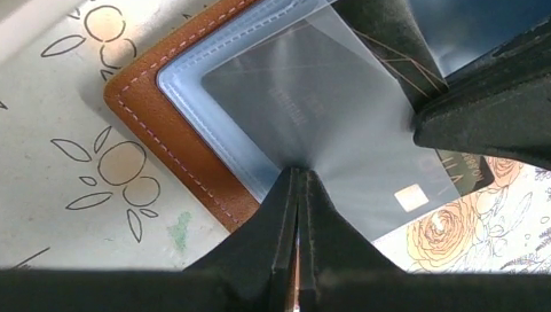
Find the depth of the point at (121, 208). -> Roughly 0.138m from the viewpoint.
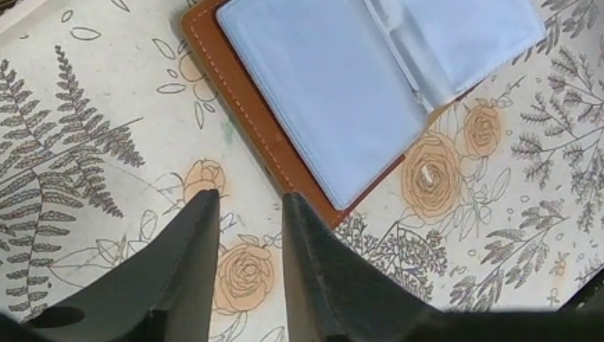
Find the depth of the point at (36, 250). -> Roughly 0.188m from the viewpoint.
